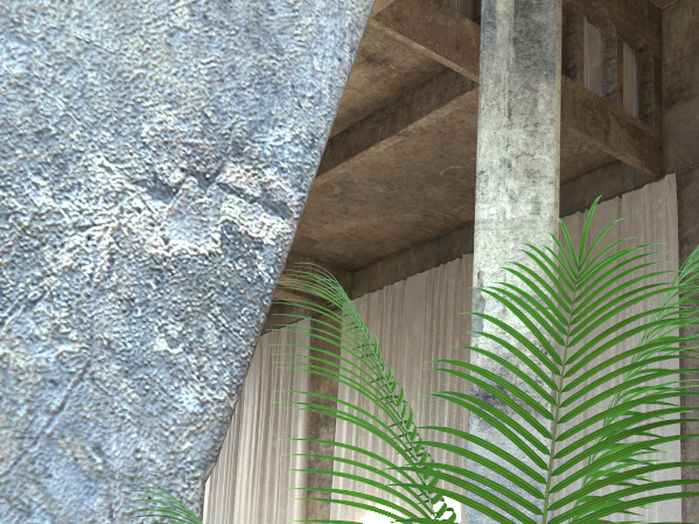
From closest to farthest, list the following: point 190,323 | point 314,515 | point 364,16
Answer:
point 190,323
point 364,16
point 314,515

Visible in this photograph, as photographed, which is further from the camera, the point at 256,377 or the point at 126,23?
the point at 256,377

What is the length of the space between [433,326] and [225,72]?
55.6 feet

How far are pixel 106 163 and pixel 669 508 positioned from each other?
1335 cm

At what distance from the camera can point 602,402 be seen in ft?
48.7

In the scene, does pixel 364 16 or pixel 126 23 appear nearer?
pixel 126 23

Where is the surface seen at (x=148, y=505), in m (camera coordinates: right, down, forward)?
(-0.26, 0.31, 1.27)

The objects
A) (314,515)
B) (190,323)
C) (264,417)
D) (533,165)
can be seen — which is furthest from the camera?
(264,417)

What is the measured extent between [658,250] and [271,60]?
46.2 feet

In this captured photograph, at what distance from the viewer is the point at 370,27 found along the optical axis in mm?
13573

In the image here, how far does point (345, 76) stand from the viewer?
66.9 inches

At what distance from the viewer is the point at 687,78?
1573cm

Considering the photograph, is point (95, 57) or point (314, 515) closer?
point (95, 57)

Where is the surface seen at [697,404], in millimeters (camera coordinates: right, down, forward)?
(4698, 1908, 13801)

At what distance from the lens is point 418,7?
42.6 feet

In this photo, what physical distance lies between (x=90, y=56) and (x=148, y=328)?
0.36m

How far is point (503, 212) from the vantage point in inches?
164

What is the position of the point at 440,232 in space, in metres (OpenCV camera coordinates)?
(1.65, -0.50, 19.09)

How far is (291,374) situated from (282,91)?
2015 centimetres

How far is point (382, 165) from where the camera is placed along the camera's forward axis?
1685 cm

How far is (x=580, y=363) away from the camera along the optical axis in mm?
616

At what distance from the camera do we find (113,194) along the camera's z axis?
137 cm

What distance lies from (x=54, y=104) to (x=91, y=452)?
0.45m
